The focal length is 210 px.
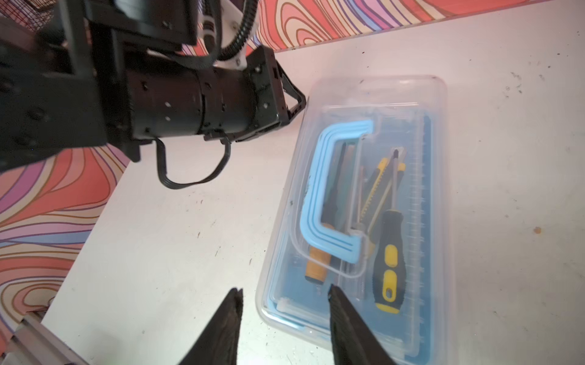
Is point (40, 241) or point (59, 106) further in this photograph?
point (40, 241)

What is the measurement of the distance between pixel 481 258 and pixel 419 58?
1.104 feet

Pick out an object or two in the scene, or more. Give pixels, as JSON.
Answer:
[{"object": "clear lid", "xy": [436, 126]}, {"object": "blue handle", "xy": [319, 195]}, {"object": "utility knife", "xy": [380, 183]}, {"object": "black-and-yellow screwdriver", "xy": [387, 262]}, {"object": "orange stick", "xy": [316, 266]}]

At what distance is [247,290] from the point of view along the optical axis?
1.015ft

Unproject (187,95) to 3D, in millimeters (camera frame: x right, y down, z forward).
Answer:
(-69, -60, 150)

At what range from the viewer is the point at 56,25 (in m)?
0.110

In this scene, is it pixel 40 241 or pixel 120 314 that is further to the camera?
pixel 40 241

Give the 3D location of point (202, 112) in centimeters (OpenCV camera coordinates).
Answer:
(-6.2, -5.2, 16.4)

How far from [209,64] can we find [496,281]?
35.3 cm

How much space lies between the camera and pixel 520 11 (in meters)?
0.353

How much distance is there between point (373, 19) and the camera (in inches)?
18.21

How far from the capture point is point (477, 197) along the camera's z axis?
26.0 cm

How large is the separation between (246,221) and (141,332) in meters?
0.246

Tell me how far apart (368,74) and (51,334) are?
0.805 meters

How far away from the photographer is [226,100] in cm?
17.5

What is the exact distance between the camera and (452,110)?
320 millimetres

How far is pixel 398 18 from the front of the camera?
1.475 ft

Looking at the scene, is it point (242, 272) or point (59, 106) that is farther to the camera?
point (242, 272)
